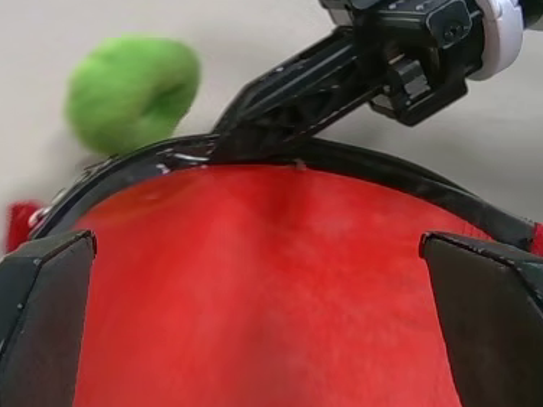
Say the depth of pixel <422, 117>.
Approx. 21.9 cm

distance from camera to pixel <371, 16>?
Approx. 19.8 cm

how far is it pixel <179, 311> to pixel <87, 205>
Approx. 5.5 cm

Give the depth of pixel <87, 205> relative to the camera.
Approx. 20.3 cm

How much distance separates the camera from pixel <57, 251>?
Approx. 8.2 cm

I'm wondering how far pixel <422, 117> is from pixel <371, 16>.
Approx. 4.4 cm

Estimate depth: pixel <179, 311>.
Approx. 18.1 cm

